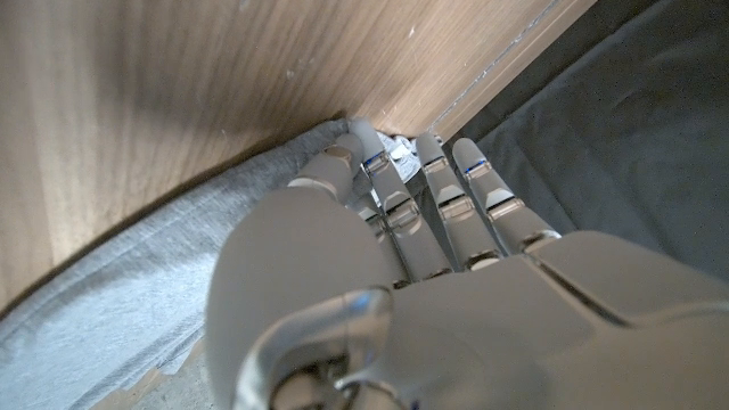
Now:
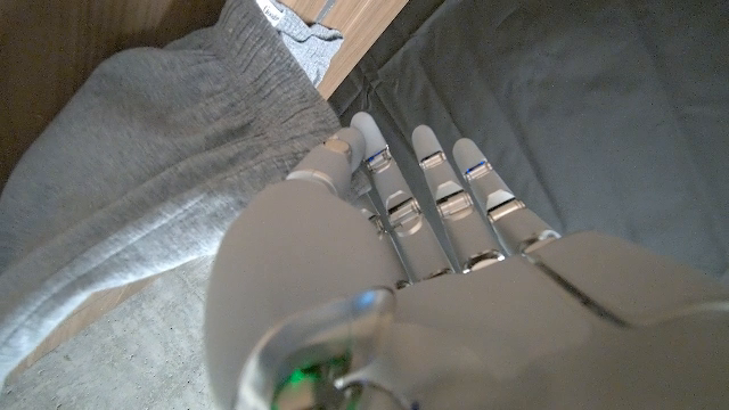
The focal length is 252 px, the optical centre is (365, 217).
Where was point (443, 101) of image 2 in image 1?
[544, 180]
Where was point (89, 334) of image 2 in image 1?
[182, 377]
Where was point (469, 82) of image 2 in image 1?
[577, 162]
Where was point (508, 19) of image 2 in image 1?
[626, 101]
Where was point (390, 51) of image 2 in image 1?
[482, 132]
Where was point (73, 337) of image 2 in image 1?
[170, 378]
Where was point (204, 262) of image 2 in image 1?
hidden
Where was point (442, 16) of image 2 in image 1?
[543, 100]
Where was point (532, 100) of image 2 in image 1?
[664, 182]
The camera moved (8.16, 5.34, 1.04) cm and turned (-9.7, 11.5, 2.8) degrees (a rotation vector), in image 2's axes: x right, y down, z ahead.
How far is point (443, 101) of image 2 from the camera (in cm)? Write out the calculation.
In image 1: (544, 180)
Lens distortion: small, but non-square pixels can throw off triangulation
Estimated depth ≈ 54.3 cm
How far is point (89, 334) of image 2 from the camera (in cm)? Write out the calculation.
In image 1: (182, 377)
Lens distortion: small, but non-square pixels can throw off triangulation
Estimated depth ≈ 71.4 cm
